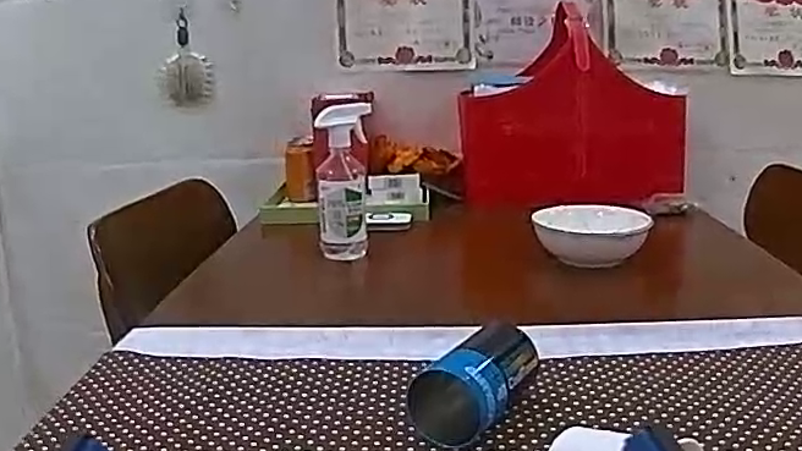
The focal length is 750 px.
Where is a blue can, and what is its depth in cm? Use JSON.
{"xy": [461, 394], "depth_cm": 54.0}
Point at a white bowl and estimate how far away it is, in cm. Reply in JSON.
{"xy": [624, 234], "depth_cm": 93.8}
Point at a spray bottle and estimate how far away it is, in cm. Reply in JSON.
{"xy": [339, 179], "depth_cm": 106.0}
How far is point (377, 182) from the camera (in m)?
1.408
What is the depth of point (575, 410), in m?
0.594
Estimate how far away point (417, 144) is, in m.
1.523
